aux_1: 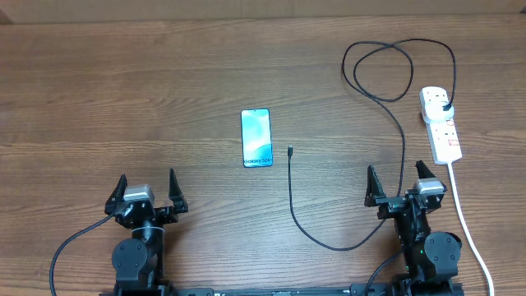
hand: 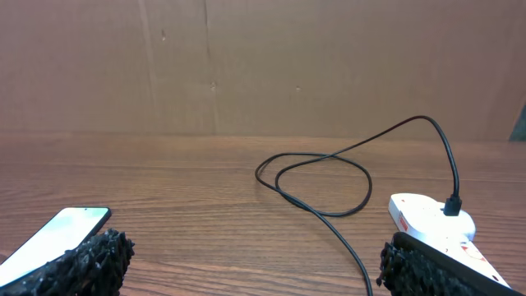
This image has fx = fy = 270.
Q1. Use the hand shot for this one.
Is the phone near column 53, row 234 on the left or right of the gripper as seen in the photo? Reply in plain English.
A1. Horizontally, the phone near column 53, row 234 is offset from the gripper to the left.

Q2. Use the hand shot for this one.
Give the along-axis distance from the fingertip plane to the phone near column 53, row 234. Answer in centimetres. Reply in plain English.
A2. For the fingertips to be even with the phone near column 53, row 234, the arm must advance 19.2 cm.

